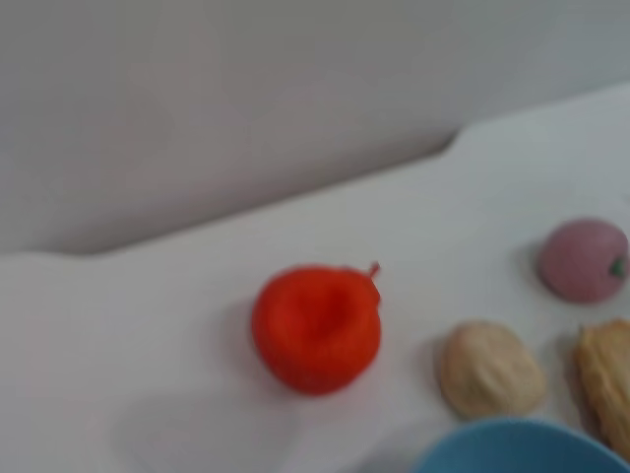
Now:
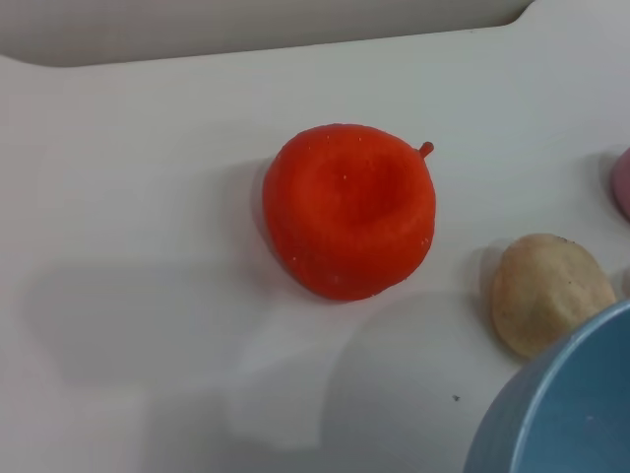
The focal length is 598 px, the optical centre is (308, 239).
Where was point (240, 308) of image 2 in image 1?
[245, 414]
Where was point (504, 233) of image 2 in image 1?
[450, 321]
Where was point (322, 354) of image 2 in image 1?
[311, 440]
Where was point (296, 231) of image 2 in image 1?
[275, 350]
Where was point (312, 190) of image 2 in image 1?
[283, 318]
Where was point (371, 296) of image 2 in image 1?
[343, 389]
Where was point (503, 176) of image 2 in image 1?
[445, 276]
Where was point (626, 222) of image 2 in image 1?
[554, 296]
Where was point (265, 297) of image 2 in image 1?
[263, 402]
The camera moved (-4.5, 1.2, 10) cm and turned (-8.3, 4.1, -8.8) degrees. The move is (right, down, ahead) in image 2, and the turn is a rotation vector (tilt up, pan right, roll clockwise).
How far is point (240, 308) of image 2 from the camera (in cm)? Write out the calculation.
Match in image 1: (245, 414)
Lens distortion: small
Without the rotation = (245, 414) rotated by (8.3, -4.1, 8.8) degrees = (185, 310)
Disparity in x = 185 − 240 = -55 px
Pixels from centre = 185 − 308 = -123 px
Depth = (focal length × move right − pixels from centre × move ahead) ÷ disparity = (598 × (-4.5) − (-123) × 10) ÷ (-55) = (-2691 − (-1230)) ÷ (-55) = -1461 ÷ (-55) = 26.6 cm
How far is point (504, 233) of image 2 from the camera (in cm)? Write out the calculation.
Match in image 1: (450, 321)
Lens distortion: small
Without the rotation = (450, 321) rotated by (8.3, -4.1, 8.8) degrees = (397, 251)
Disparity in x = 397 − 504 = -107 px
Pixels from centre = 397 − 308 = 89 px
Depth = (focal length × move right − pixels from centre × move ahead) ÷ disparity = (598 × (-4.5) − 89 × 10) ÷ (-107) = (-2691 − 890) ÷ (-107) = -3581 ÷ (-107) = 33.5 cm
